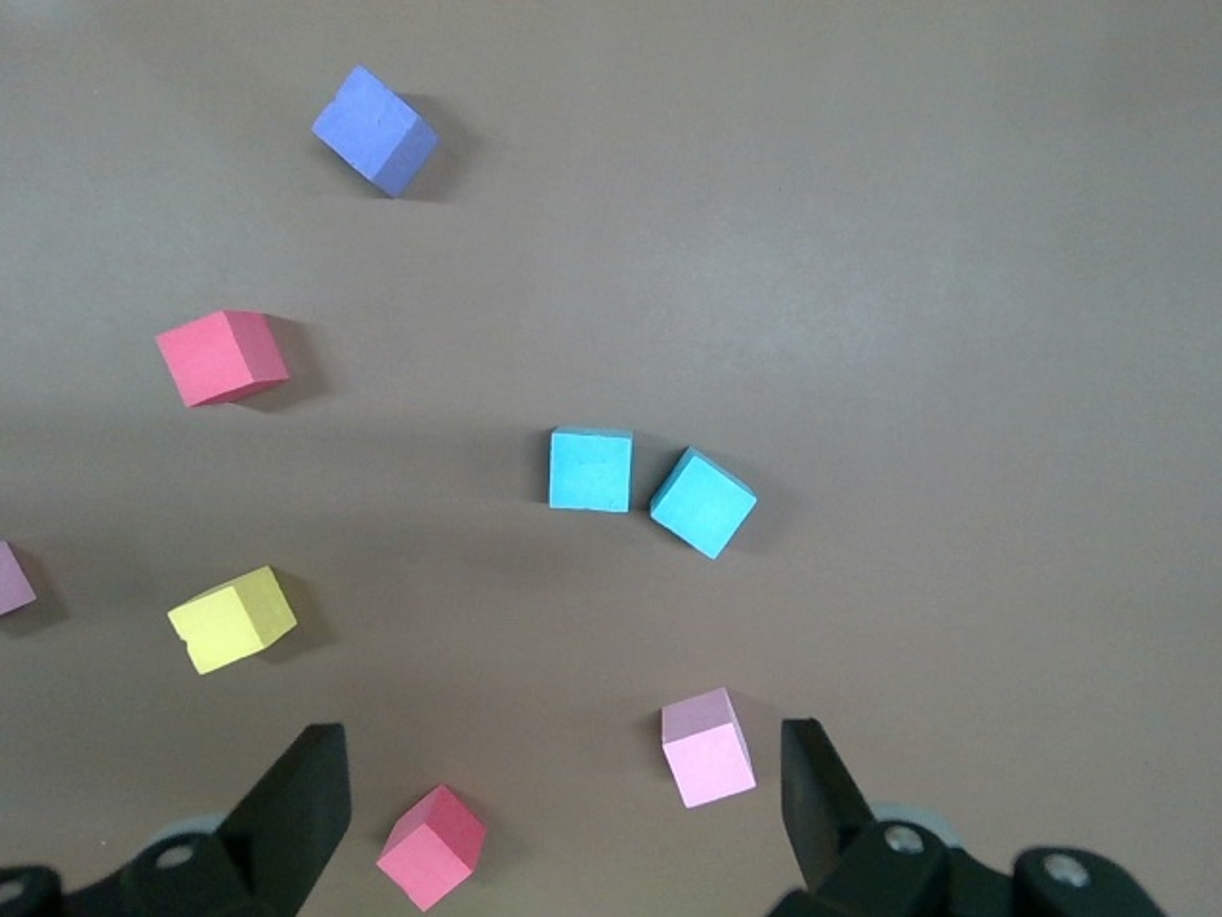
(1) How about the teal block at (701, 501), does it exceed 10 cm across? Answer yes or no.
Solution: No
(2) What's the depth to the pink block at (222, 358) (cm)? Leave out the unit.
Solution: 56.4
